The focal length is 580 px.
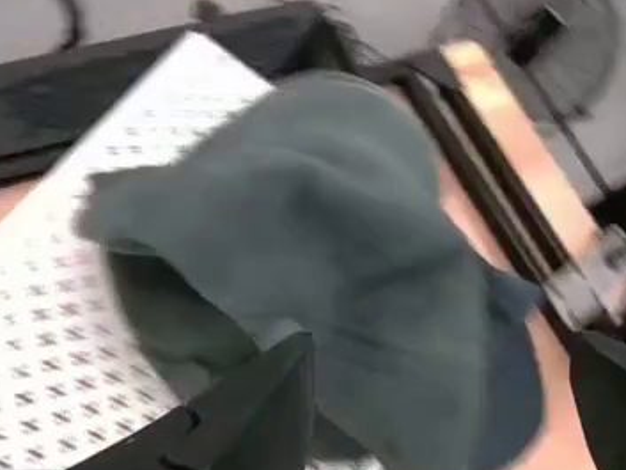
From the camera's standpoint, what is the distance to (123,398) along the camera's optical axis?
259 millimetres

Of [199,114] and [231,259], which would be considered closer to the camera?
[231,259]

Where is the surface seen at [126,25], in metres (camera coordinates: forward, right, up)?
(1.567, -0.475, 0.541)

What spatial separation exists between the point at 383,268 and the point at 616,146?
2.531 metres

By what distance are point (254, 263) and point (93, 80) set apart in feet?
1.978

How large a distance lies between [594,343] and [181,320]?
194mm

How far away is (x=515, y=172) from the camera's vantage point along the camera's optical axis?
2.151ft

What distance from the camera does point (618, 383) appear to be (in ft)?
0.268

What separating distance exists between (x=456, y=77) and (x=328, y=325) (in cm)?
53.6

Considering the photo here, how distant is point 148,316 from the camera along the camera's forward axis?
260mm

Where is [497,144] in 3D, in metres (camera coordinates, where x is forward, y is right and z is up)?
(0.663, 0.219, 0.108)

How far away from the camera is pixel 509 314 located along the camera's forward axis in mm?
524

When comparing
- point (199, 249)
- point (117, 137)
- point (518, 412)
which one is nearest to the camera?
point (199, 249)

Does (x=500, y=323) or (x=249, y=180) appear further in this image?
(x=500, y=323)

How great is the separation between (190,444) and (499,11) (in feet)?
6.817

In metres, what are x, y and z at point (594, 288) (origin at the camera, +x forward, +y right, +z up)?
(0.617, 0.321, -0.060)

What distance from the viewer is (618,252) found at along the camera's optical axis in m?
0.668

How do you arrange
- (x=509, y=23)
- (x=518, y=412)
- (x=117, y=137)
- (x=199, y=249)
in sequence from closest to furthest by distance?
1. (x=199, y=249)
2. (x=117, y=137)
3. (x=518, y=412)
4. (x=509, y=23)

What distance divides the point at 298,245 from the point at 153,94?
6.26 inches

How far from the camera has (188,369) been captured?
0.259 meters

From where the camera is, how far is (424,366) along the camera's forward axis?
9.14 inches

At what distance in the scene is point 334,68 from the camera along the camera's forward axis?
630 millimetres
